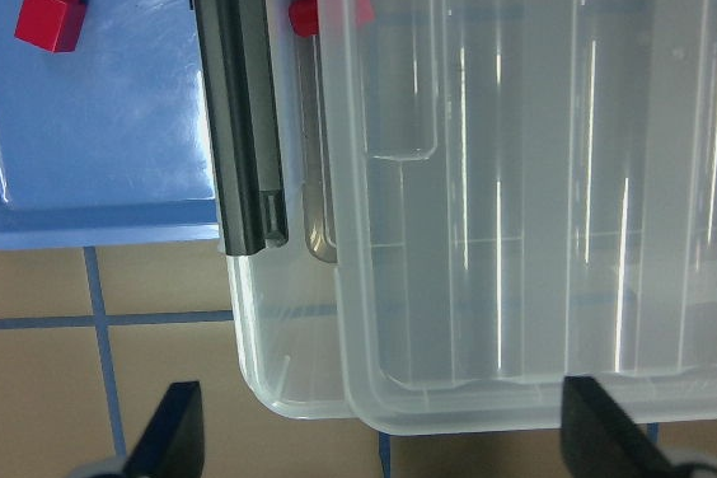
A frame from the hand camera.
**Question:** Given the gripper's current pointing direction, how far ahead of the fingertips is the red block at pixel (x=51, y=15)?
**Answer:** That'd be 10.7 inches.

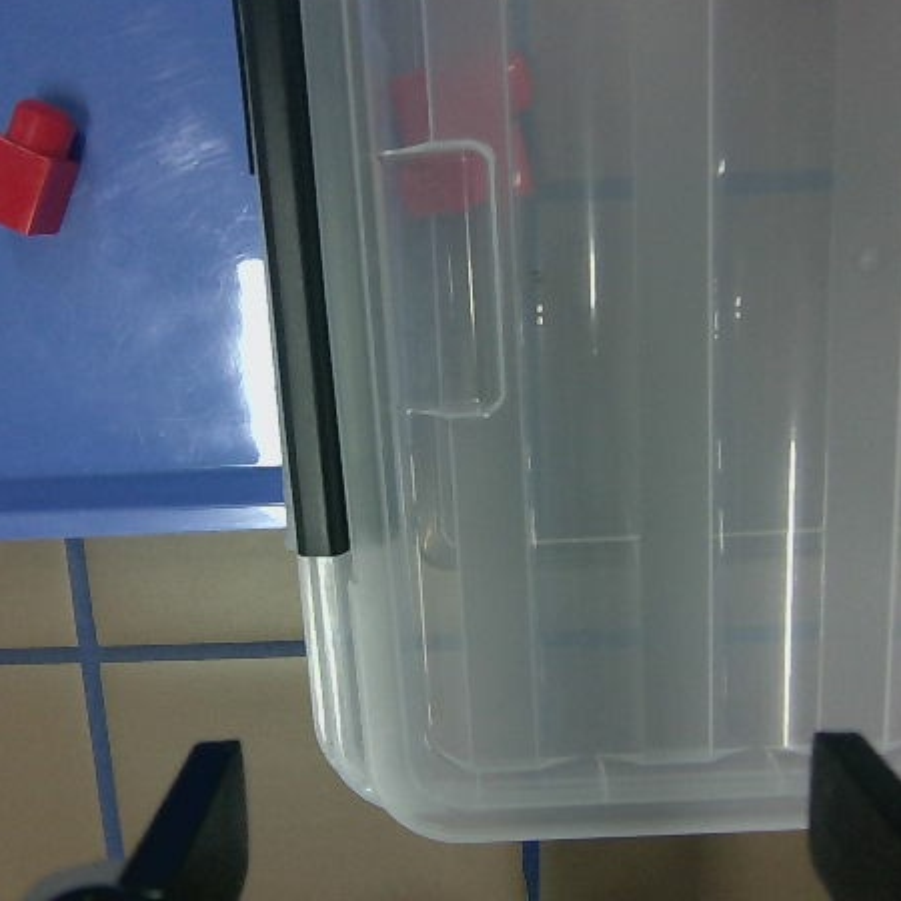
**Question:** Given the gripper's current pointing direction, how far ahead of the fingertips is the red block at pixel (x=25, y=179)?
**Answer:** That'd be 10.8 inches.

